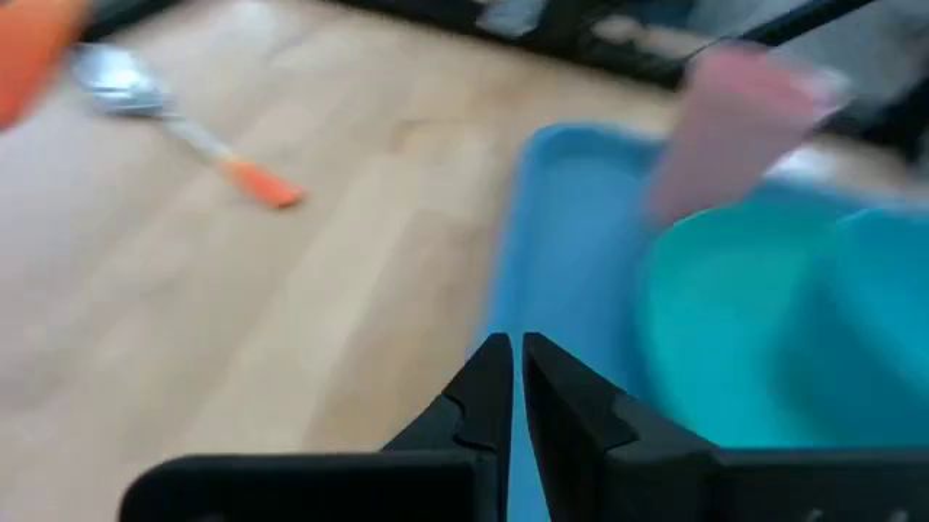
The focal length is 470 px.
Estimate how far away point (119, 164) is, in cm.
29.7
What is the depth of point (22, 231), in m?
0.25
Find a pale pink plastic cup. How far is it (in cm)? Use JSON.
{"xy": [704, 179], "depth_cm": 30.1}
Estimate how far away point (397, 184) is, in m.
0.33
